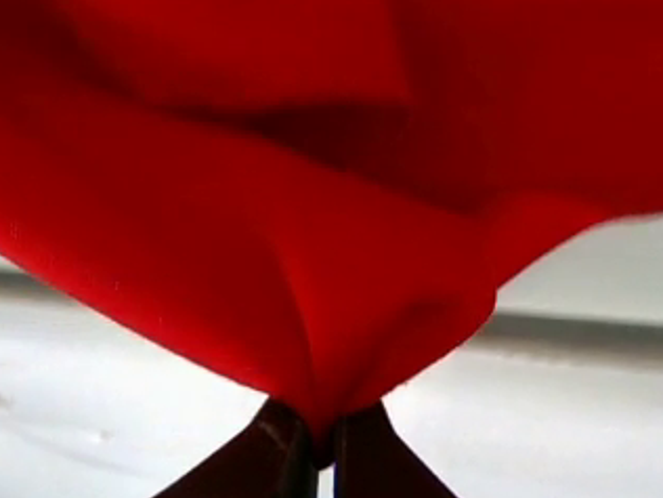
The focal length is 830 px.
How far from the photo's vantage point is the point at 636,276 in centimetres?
19.7

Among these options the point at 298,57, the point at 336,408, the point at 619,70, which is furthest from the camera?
the point at 298,57

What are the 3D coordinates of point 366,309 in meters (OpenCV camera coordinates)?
(0.006, 0.011, 0.147)

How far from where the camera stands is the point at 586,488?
292 millimetres

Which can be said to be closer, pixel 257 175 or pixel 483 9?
pixel 483 9

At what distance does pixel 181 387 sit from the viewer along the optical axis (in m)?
0.358

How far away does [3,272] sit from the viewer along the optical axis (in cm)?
34.1

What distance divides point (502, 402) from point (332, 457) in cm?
17.1

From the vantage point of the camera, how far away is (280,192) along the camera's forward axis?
0.566 ft

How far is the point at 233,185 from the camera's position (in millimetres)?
176

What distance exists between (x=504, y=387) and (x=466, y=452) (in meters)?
0.059

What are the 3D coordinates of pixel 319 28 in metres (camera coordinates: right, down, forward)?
(-0.002, -0.043, 0.162)

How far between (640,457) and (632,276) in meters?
0.091

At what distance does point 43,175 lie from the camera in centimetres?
18.4

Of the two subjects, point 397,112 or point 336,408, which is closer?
point 336,408

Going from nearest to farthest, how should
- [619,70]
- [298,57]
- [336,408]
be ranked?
[336,408]
[619,70]
[298,57]

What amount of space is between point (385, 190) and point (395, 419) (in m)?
0.140

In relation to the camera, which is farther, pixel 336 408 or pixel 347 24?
pixel 347 24

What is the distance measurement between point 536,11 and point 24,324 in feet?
0.935

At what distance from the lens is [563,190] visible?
0.554 feet

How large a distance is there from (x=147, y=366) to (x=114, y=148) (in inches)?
7.13

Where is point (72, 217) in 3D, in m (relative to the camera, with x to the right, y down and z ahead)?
(-0.056, -0.007, 0.180)

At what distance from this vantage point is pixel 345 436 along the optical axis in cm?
10.3
